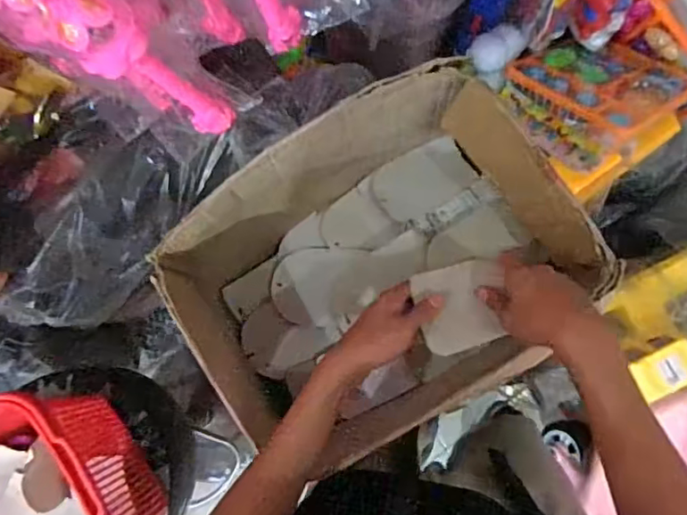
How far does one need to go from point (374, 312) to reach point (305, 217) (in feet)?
1.143

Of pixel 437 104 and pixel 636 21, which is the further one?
pixel 636 21

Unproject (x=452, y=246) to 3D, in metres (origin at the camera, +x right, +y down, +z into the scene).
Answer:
(0.157, -0.016, 0.811)

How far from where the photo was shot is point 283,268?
2.893ft

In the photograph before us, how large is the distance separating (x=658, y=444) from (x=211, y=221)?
49.2cm

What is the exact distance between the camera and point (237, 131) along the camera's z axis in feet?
3.043

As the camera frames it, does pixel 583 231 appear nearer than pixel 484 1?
Yes

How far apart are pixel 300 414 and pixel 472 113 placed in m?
0.407

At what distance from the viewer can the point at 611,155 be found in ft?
3.375

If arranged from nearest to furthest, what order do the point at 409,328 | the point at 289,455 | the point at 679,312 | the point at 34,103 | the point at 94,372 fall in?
the point at 289,455 → the point at 409,328 → the point at 34,103 → the point at 94,372 → the point at 679,312

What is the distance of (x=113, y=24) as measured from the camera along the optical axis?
0.528 m

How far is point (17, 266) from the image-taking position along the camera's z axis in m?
1.027

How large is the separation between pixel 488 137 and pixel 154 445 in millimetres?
684

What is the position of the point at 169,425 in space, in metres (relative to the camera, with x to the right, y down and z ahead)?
(-0.284, 0.275, 0.923)

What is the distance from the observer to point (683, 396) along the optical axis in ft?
3.481

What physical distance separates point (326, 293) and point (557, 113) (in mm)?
559

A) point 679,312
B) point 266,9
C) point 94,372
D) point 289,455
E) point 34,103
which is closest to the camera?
point 289,455

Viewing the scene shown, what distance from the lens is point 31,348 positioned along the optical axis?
1.141 m

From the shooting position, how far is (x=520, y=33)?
1019 mm

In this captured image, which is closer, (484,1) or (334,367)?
(334,367)

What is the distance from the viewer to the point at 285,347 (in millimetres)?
867

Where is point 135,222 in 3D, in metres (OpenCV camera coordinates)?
(-0.411, -0.069, 1.112)

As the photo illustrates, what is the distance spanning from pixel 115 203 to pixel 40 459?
19.48 inches
